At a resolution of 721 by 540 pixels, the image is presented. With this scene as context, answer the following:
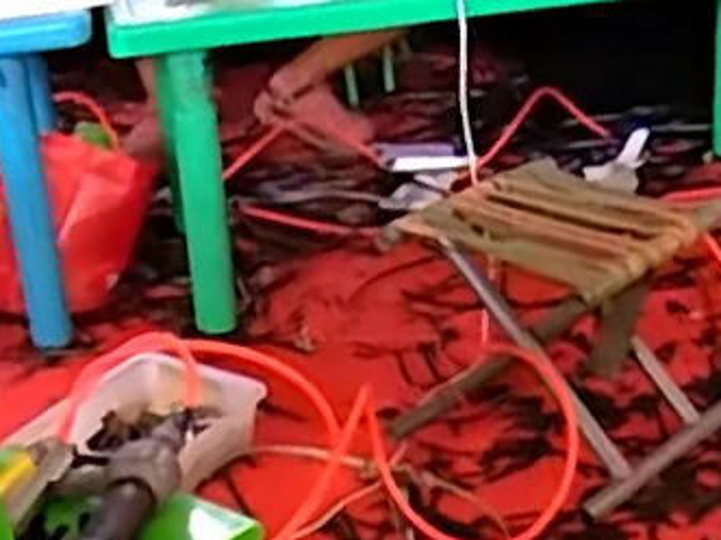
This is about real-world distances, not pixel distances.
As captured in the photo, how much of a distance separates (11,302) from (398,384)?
25.88 inches

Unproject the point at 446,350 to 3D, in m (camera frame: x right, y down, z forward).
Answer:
(0.122, 0.114, 1.867)

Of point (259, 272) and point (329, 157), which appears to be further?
point (329, 157)

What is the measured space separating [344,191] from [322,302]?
0.421 m

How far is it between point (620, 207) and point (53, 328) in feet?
2.927

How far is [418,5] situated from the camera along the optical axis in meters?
1.765

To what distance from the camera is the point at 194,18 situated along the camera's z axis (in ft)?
5.732

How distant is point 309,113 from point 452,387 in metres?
1.305

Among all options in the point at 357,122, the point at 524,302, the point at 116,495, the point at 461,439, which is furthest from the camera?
the point at 357,122

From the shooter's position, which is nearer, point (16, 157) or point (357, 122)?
point (16, 157)

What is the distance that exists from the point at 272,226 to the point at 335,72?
0.583m

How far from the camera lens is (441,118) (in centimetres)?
281.8

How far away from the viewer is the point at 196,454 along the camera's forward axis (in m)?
1.538

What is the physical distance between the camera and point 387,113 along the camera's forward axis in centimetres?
282.0

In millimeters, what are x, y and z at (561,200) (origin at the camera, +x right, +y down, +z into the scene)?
(241, -84, 1574)

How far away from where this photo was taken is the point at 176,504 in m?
1.007

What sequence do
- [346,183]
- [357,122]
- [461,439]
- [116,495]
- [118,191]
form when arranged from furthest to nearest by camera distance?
[357,122], [346,183], [118,191], [461,439], [116,495]

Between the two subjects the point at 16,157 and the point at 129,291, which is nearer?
the point at 16,157

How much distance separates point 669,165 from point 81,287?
3.646ft

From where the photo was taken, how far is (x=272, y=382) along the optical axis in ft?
5.300

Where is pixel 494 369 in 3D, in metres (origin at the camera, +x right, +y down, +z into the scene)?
(0.168, 0.126, 1.652)

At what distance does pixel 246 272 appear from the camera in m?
2.088

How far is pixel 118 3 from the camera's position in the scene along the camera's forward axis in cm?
173.5
